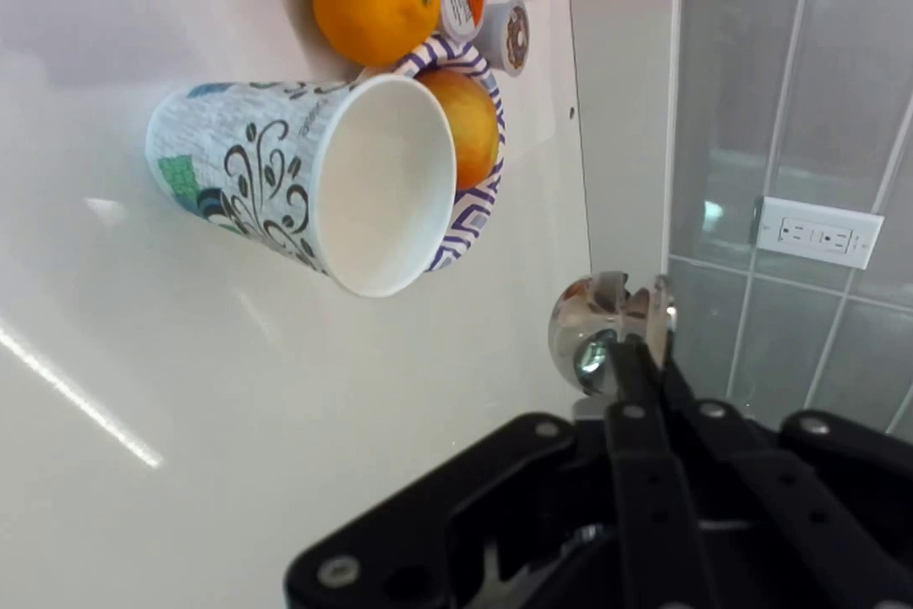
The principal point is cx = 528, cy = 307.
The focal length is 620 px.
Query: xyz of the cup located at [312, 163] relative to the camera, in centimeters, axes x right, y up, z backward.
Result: (-7.4, 4.9, -21.1)
